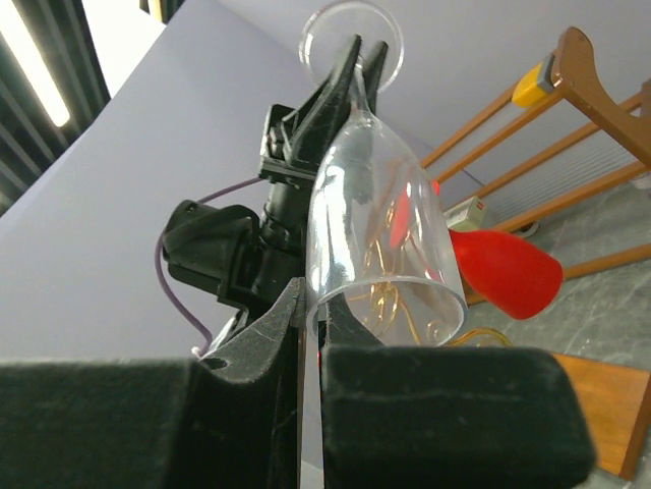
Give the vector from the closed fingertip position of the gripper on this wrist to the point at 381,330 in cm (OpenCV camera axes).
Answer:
(2.2, 1.8, 0.8)

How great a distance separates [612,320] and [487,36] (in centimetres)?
50.4

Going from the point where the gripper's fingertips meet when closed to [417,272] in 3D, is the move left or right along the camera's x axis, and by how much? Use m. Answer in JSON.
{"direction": "right", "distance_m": 0.031}

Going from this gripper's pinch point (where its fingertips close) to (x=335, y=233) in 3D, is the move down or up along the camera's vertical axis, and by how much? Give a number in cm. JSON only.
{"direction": "up", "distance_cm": 2.0}

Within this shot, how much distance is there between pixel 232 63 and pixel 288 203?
2.470ft

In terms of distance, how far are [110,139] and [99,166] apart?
0.206ft

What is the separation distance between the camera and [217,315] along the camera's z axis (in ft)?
2.724

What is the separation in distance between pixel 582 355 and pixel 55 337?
89.7 centimetres

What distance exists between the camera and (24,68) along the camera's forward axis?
2.278 m

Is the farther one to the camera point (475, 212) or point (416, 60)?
point (416, 60)

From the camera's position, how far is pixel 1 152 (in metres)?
2.599

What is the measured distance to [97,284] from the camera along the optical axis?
77.9cm

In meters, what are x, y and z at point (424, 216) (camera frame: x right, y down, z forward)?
(0.034, -0.009, 0.149)

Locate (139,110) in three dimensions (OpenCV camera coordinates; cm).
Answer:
(-41.1, -27.8, 84.4)

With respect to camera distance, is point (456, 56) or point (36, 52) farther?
point (36, 52)

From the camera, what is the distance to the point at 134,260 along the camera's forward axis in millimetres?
803

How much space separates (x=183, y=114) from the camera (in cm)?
86.8

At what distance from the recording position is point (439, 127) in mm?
957

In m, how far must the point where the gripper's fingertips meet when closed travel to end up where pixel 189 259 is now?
0.214

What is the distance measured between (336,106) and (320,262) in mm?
133

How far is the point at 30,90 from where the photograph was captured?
8.155 feet

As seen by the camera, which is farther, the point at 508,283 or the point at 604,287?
the point at 604,287

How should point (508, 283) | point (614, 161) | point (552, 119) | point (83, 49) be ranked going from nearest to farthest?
point (508, 283)
point (614, 161)
point (552, 119)
point (83, 49)

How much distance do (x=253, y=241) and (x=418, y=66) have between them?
664mm

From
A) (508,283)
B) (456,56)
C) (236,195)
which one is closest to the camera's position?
(508,283)

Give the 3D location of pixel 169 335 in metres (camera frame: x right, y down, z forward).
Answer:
(-0.329, 0.189, 0.800)

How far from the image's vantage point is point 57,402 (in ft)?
0.103
